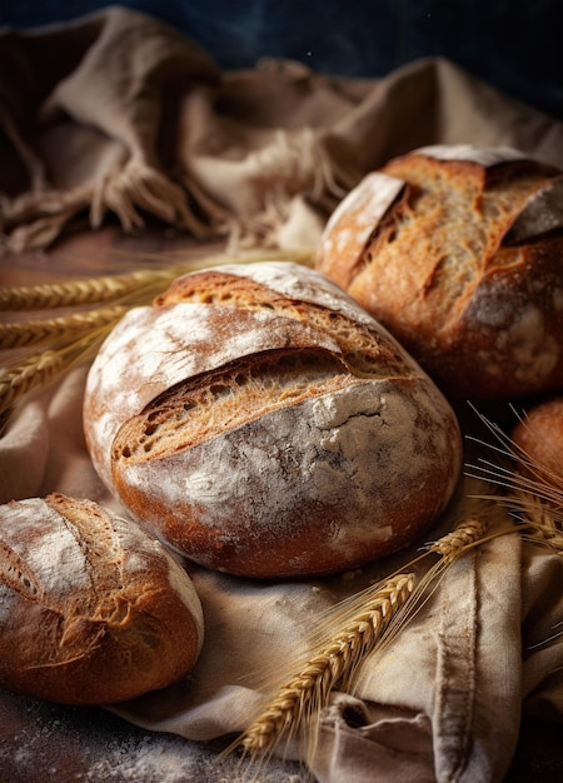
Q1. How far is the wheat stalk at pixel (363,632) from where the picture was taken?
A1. 65.8 centimetres.

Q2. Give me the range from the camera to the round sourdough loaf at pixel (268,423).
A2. 69.6 centimetres.

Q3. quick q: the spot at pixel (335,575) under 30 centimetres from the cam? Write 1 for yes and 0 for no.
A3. 0

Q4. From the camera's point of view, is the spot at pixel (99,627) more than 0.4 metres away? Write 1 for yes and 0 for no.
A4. 1

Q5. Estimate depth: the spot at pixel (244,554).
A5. 70.0 centimetres.

